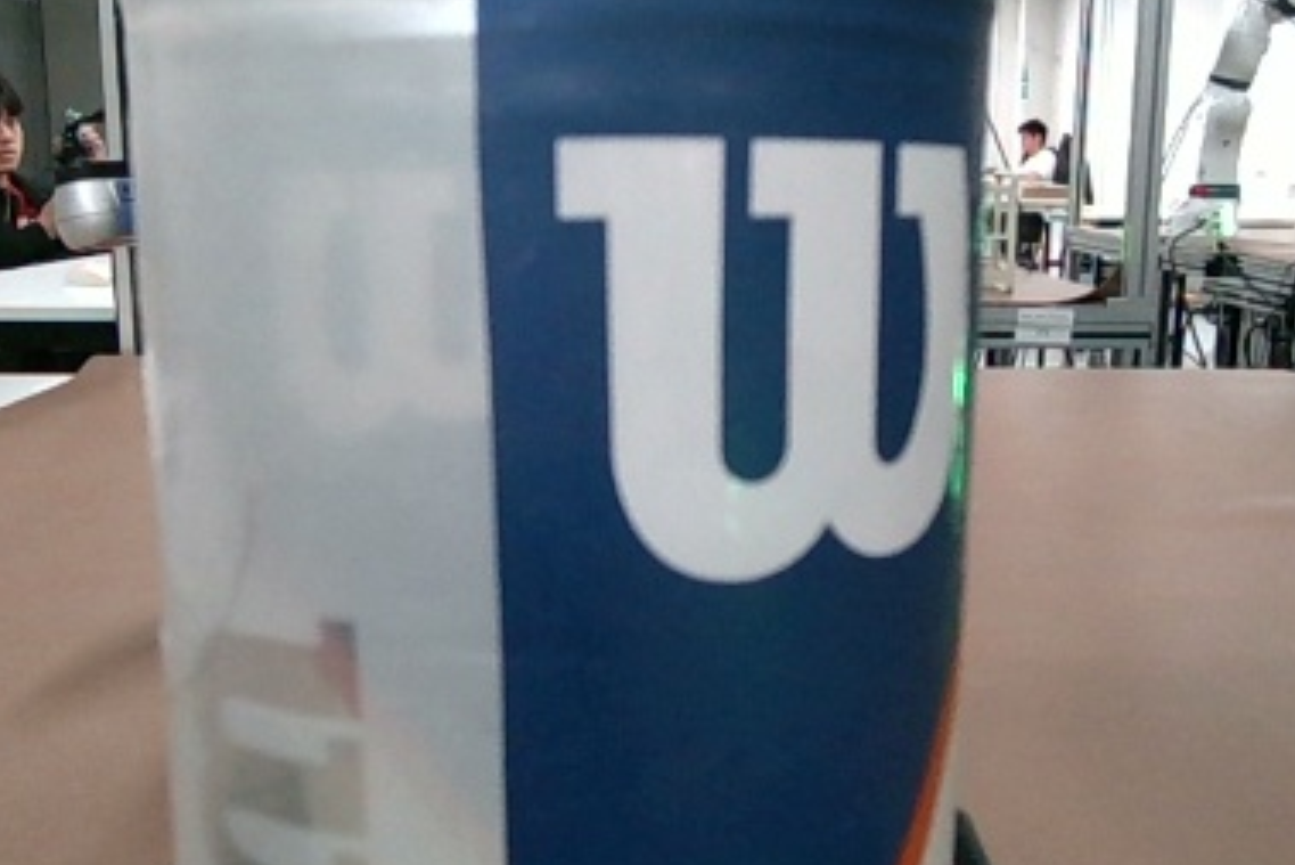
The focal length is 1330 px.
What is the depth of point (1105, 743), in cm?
44.6
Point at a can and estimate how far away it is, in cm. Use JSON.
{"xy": [558, 135], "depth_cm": 8.4}
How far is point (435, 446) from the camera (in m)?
0.09
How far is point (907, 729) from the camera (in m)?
0.10
